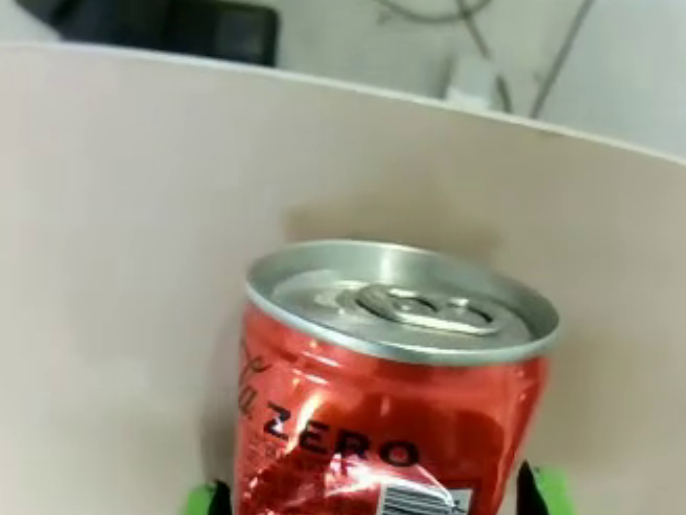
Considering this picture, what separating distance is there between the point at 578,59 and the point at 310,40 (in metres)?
0.308

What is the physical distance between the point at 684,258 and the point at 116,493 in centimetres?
13.1

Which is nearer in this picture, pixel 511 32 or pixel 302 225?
pixel 302 225

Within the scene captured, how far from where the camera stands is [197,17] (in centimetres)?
80.6

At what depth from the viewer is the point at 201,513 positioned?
12.8cm

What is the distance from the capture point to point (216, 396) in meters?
0.150

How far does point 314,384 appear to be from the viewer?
11.2cm

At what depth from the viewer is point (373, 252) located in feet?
0.449

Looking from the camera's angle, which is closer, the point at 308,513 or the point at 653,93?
the point at 308,513

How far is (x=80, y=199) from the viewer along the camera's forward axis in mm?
138

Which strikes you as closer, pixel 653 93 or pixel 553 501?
pixel 553 501

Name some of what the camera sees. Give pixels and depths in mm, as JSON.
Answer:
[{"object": "red can", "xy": [381, 493], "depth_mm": 113}]

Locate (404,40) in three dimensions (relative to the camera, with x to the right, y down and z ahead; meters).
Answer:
(0.069, -0.246, 0.842)

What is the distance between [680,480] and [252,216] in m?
0.114

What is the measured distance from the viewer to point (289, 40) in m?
0.840

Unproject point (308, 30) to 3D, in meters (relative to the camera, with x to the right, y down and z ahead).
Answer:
(-0.038, -0.258, 0.839)

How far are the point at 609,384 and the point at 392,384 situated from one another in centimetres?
6.7

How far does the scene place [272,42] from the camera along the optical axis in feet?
2.698
